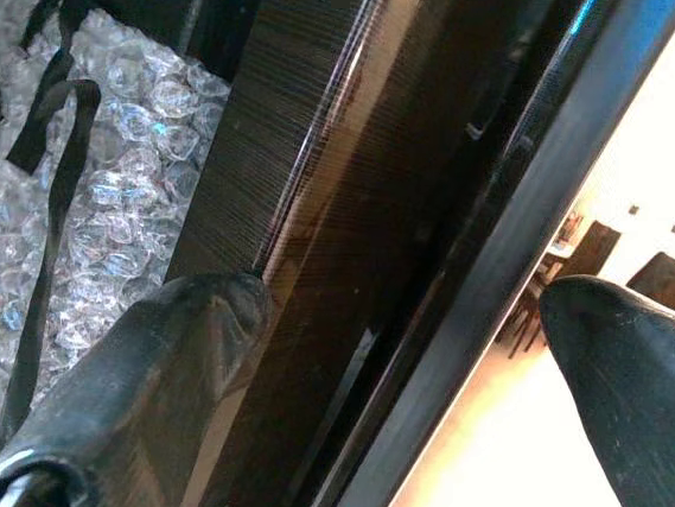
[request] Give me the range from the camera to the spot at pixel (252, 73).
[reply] approximately 4.1 in
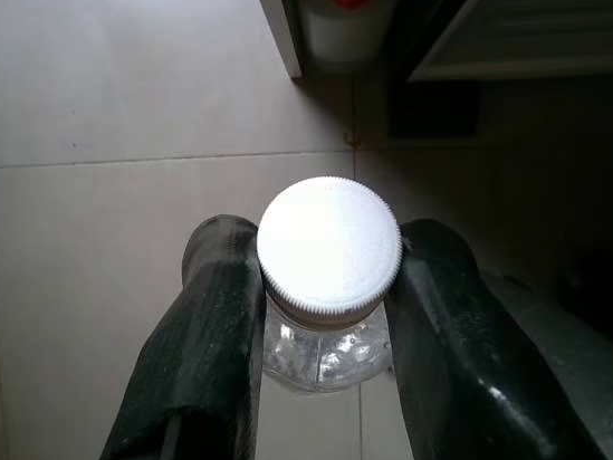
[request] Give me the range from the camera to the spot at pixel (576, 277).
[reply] approximately 24.8 in
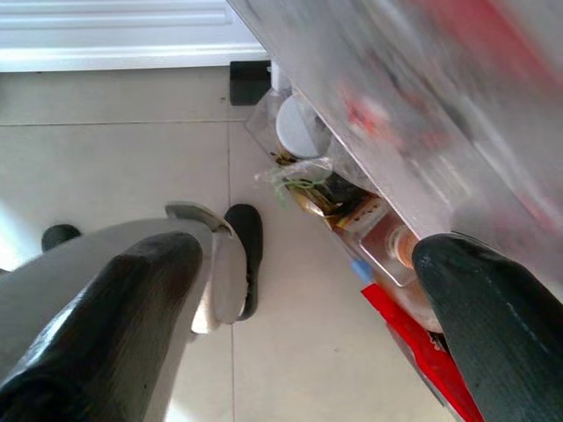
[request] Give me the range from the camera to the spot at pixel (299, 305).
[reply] approximately 24.3 in
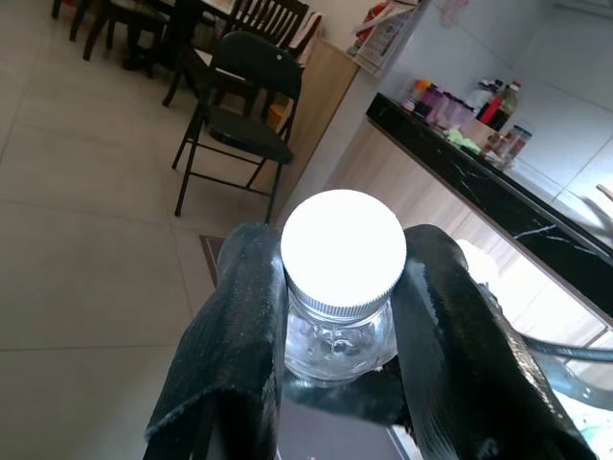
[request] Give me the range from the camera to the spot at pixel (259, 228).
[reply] approximately 3.7 in
